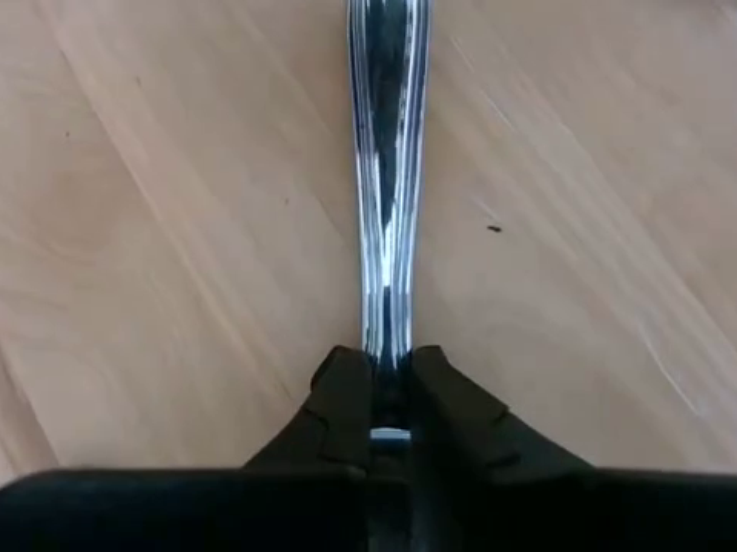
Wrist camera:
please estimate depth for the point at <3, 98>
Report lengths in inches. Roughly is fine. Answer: 4 inches
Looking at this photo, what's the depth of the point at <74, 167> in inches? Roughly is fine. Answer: 4 inches
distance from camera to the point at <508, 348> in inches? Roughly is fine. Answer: 4 inches
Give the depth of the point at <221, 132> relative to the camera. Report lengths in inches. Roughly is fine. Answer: 4 inches
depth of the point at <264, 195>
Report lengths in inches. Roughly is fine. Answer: 4 inches
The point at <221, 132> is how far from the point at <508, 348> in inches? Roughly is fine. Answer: 3 inches
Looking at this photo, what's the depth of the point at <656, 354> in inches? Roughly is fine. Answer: 4 inches
